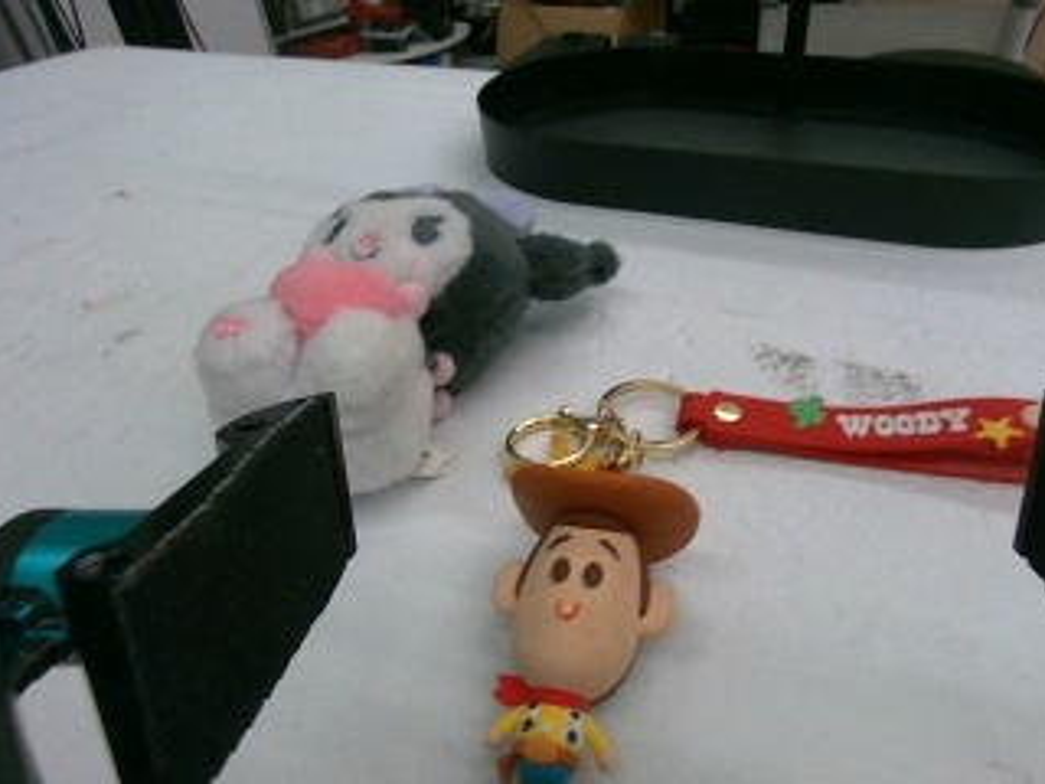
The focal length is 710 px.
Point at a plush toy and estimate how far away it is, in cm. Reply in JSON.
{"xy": [383, 318], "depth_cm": 15.9}
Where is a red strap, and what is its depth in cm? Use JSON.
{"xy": [964, 436], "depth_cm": 17.8}
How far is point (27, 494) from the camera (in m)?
0.187
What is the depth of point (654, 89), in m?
0.418
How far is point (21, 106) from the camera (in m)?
0.483
